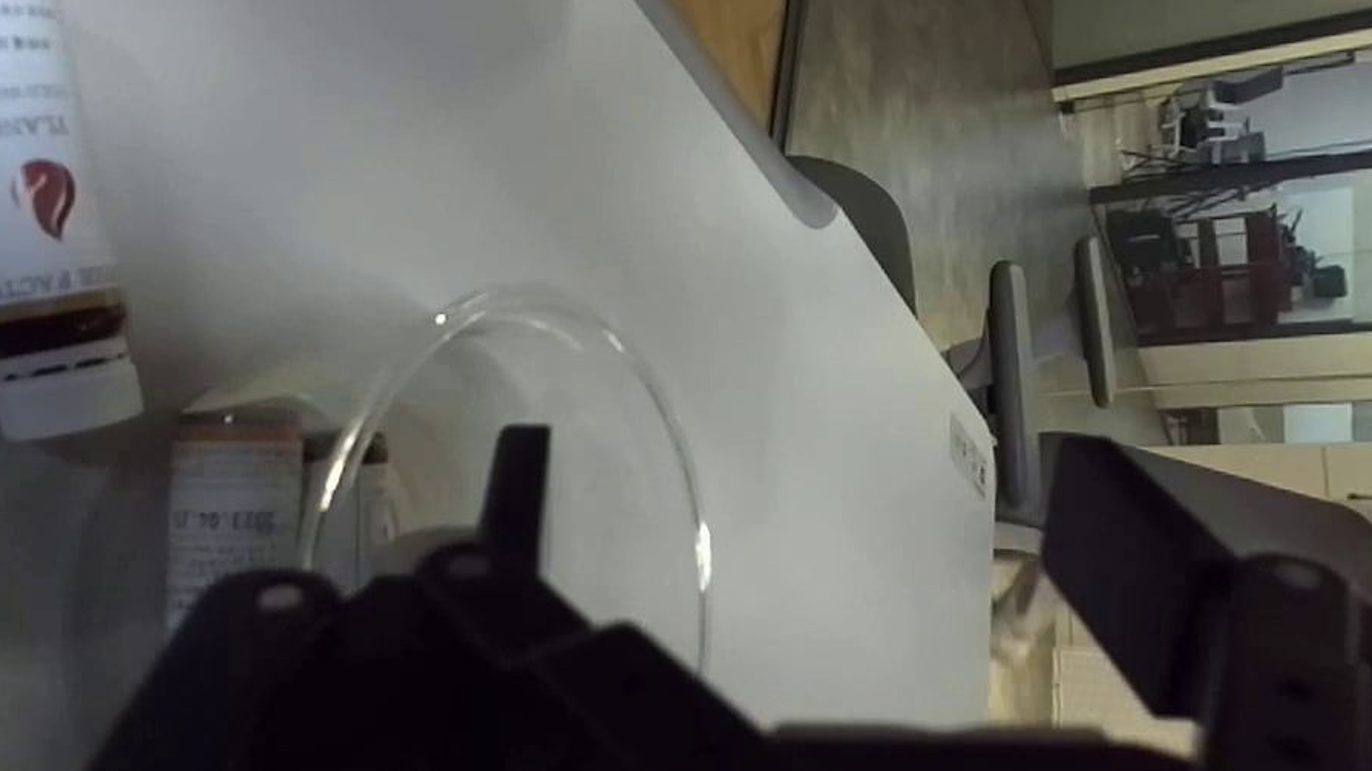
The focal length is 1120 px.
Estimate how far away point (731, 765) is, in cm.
8.3
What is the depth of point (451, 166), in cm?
29.4
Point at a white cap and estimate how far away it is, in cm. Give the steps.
Pixel: (68, 388)
Edge pixels: (58, 350), (74, 431)
Apparent size = sqrt((74 - 58)^2 + (431 - 350)^2) = 83 px
True size ≈ 1.4 cm
Distance = focal length * true size / apparent size = 1120 * 1.4 / 83 = 18.9 cm
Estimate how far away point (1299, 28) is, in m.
4.487
